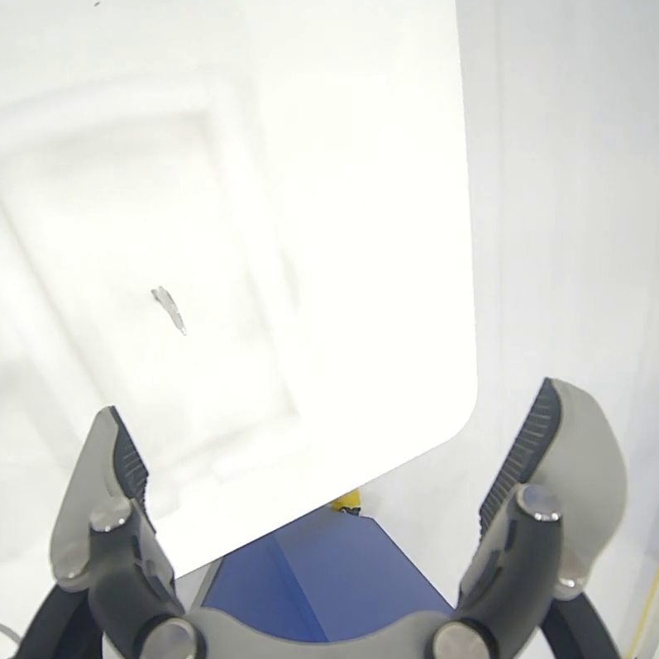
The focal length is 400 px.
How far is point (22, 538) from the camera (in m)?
0.276
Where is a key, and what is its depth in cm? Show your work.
Position in the image: (171, 306)
Edges: (156, 288), (186, 327)
Apparent span = sqrt((186 - 156)^2 + (327 - 288)^2) = 49 px
Actual span ≈ 3.4 cm
Distance from the camera = focal length * actual span / apparent span = 400 * 3.4 / 49 = 27.8 cm
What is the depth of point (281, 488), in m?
0.376
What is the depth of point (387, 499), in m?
1.501
